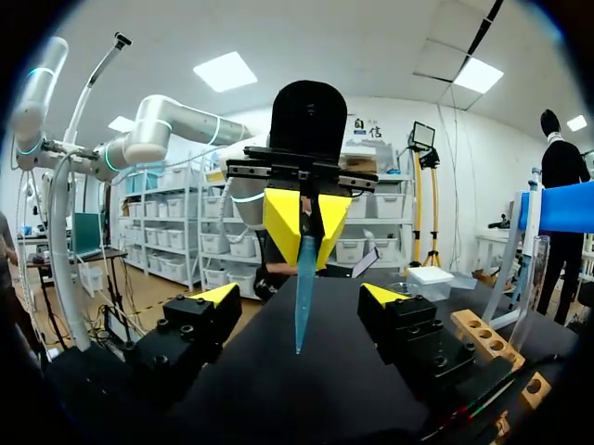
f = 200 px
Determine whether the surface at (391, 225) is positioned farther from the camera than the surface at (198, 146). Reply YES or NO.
NO

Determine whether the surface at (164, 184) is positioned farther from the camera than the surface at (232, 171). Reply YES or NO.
YES

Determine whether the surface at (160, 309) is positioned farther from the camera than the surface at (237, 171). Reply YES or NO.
YES

